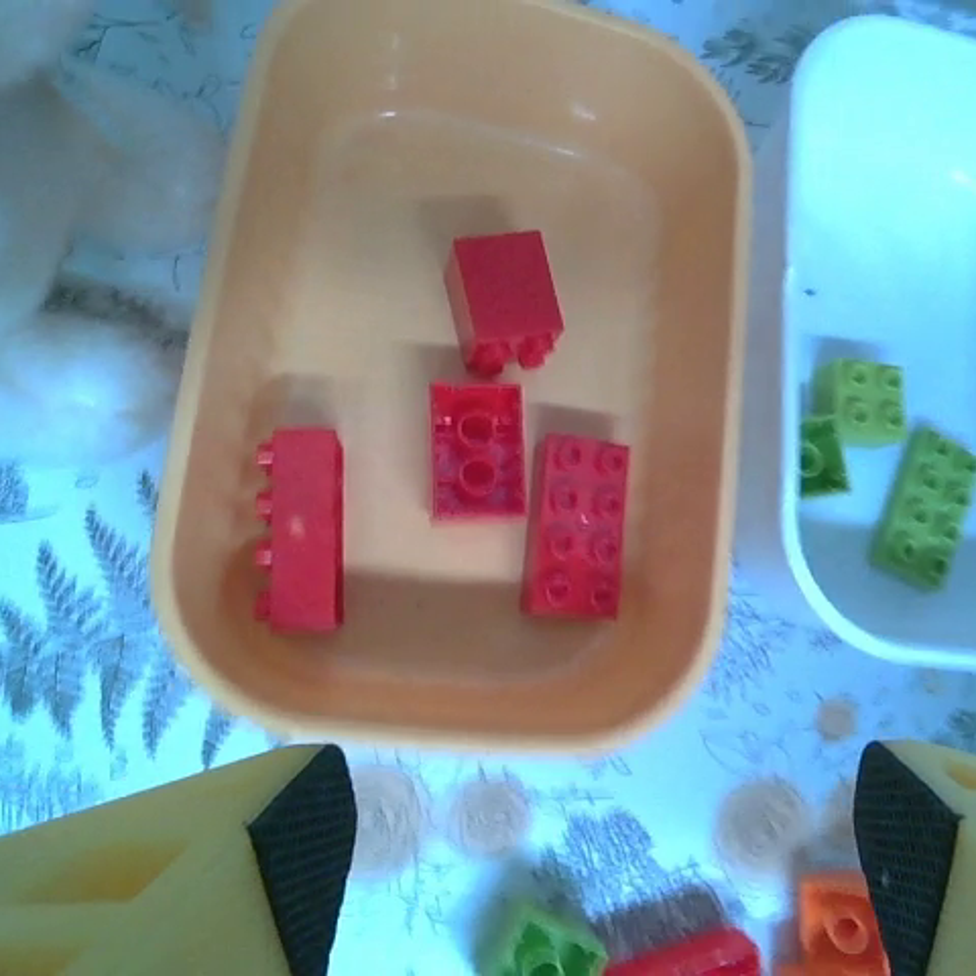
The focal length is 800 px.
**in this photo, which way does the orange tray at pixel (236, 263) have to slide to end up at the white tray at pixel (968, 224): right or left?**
right

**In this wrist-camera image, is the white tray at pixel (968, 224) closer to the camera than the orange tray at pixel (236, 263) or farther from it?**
farther

